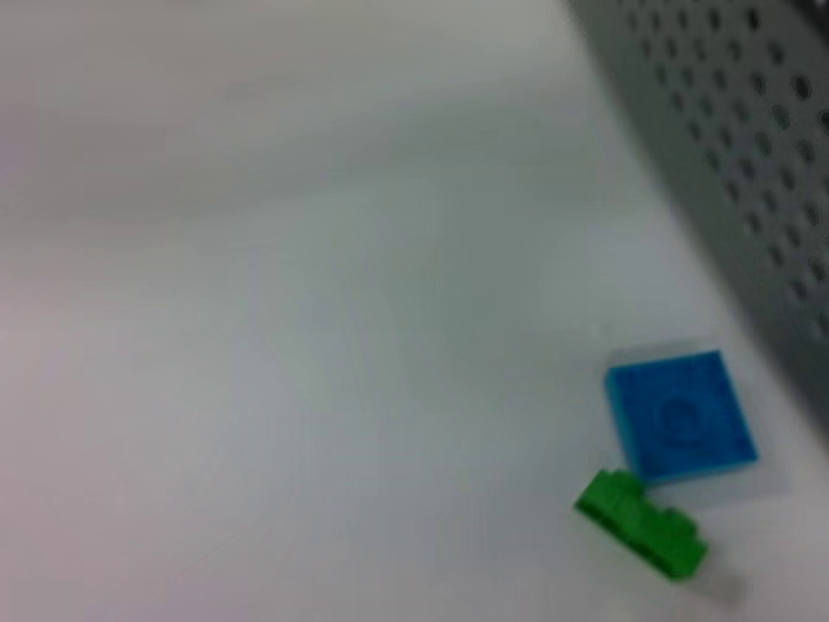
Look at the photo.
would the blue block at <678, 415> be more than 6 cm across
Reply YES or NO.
NO
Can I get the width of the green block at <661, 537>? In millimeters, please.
13 mm wide.
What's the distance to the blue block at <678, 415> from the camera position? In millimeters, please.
Approximately 216 mm.
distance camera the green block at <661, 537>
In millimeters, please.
196 mm from the camera.
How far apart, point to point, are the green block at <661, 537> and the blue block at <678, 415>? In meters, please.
It comes to 0.036 m.
